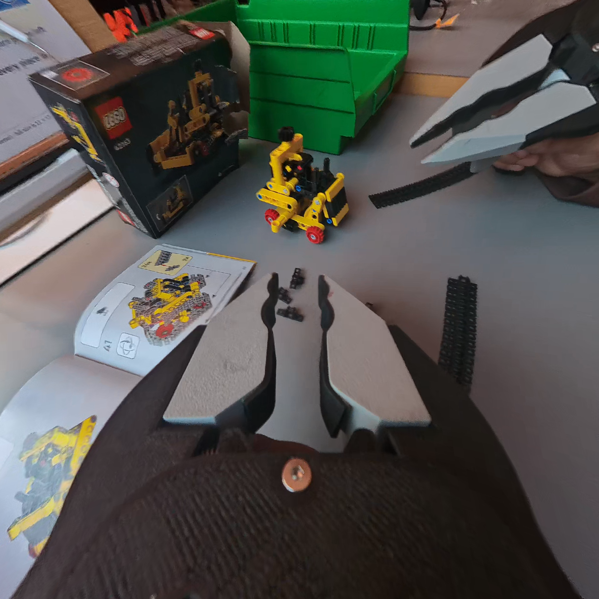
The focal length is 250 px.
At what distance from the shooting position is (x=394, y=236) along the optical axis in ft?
0.78

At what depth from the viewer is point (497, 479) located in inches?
2.07

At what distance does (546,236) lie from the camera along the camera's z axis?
0.734ft

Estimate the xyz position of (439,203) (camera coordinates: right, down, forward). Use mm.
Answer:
(143, -98, 257)

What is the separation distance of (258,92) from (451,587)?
1.287ft

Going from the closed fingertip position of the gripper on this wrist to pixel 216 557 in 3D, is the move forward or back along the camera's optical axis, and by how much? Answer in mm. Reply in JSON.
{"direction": "back", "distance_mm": 112}

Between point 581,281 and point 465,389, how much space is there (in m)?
0.14

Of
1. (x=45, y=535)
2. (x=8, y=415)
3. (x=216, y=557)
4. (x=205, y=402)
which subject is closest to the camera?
(x=216, y=557)

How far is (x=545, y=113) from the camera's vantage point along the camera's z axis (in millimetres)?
170

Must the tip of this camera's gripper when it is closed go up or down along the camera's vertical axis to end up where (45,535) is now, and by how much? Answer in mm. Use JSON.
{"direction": "down", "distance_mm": 133}

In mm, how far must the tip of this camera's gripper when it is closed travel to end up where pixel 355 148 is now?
257

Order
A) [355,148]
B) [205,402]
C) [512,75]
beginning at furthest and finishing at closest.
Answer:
1. [355,148]
2. [512,75]
3. [205,402]

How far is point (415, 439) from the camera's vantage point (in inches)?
2.35

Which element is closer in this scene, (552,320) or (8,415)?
(8,415)

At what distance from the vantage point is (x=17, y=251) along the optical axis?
0.25m

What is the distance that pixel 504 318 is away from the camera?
18.5 centimetres

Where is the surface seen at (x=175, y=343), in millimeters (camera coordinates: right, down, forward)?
(-86, 30, 174)

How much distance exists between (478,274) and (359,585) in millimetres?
228

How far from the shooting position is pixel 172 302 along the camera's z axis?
0.19 metres

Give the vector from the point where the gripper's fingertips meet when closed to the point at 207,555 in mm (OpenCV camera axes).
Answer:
(-14, 56, -112)

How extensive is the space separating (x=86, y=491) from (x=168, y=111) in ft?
0.82

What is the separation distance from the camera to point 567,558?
0.12 m

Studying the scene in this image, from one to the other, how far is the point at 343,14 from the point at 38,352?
54.0cm

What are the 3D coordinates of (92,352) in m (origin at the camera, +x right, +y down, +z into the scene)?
(-0.152, 0.039, 0.184)

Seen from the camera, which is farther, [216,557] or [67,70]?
[67,70]
